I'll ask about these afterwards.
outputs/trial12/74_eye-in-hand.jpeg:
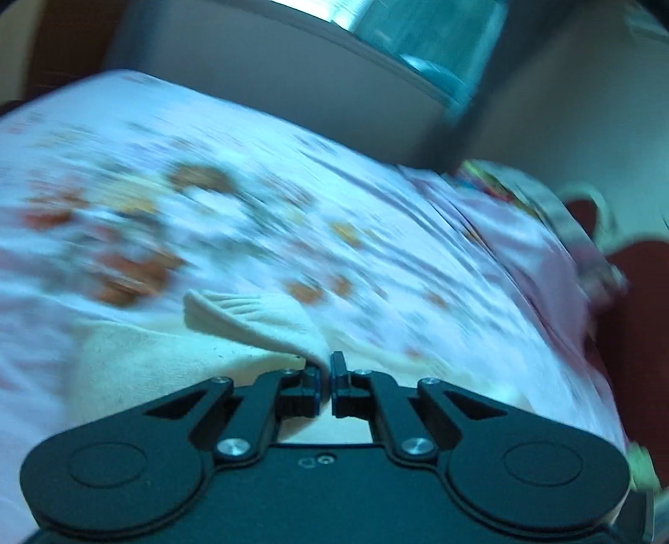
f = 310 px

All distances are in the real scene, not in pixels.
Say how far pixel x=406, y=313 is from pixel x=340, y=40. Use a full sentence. The direct distance between pixel x=406, y=313 and pixel x=340, y=40 works out to 1570 millimetres.
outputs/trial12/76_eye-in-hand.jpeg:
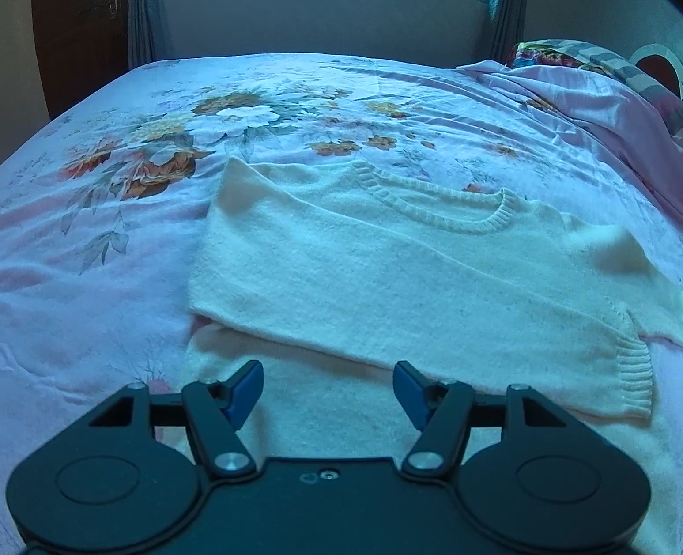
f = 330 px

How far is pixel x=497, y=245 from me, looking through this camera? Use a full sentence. The scene depth at pixel x=497, y=245 is 271 millimetres.
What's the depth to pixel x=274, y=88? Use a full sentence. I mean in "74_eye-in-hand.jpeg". The depth of pixel x=274, y=88 is 1382 millimetres.
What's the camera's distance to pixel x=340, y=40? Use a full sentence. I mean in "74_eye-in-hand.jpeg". Pixel x=340, y=40 sits 1281 millimetres from the camera.
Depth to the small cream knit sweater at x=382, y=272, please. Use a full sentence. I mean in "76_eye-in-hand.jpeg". The small cream knit sweater at x=382, y=272 has a depth from the camera of 221 millimetres.
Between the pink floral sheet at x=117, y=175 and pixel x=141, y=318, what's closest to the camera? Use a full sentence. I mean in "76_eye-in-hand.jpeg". Comparing the pink floral sheet at x=117, y=175 with pixel x=141, y=318, the nearer to the camera is pixel x=141, y=318.
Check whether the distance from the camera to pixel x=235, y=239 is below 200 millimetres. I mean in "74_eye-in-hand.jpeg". Nope
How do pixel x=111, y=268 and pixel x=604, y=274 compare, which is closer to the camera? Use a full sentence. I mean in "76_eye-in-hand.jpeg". Comparing how far pixel x=111, y=268 and pixel x=604, y=274 are from the camera, the nearer is pixel x=111, y=268.
